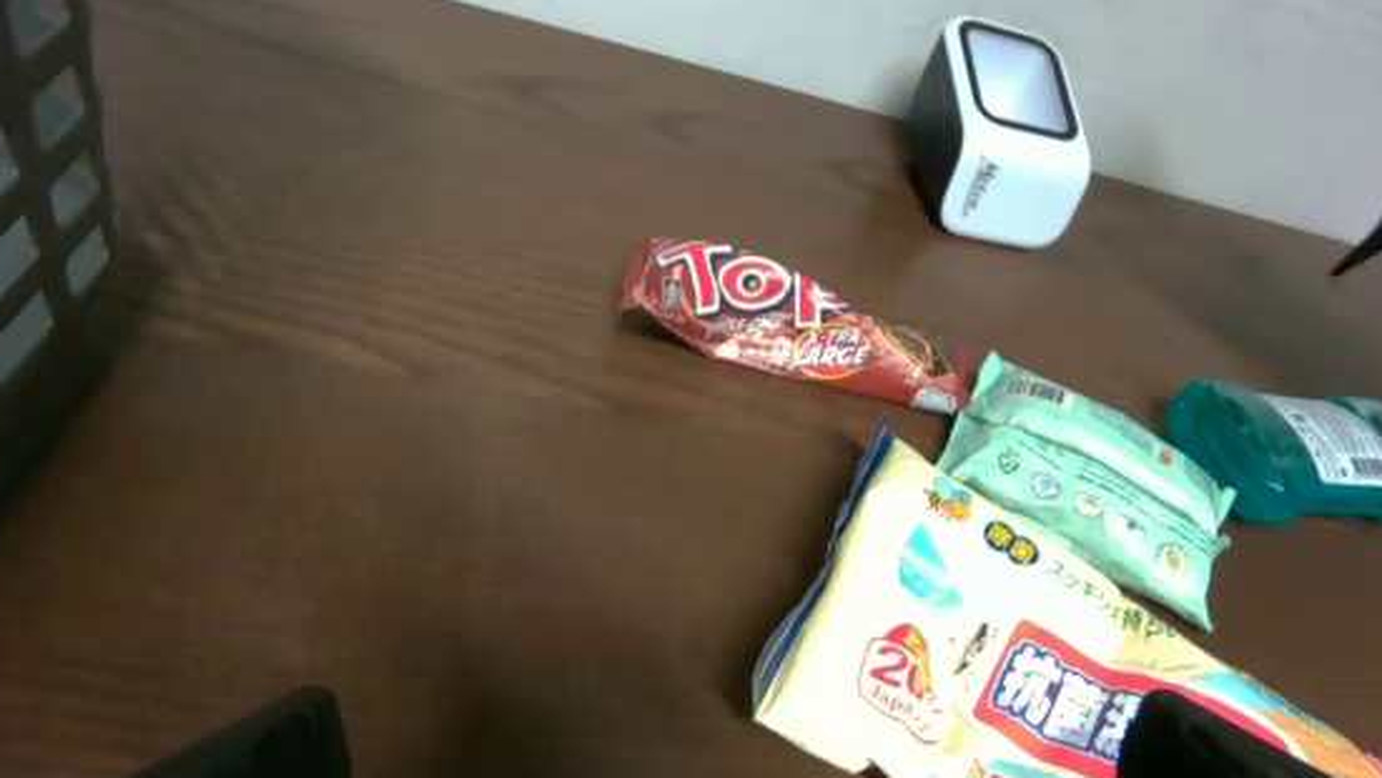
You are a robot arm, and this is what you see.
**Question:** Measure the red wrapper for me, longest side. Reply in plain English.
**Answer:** I'd put the red wrapper at 156 mm.

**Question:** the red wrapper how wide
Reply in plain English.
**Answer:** Around 39 mm, I'd say.

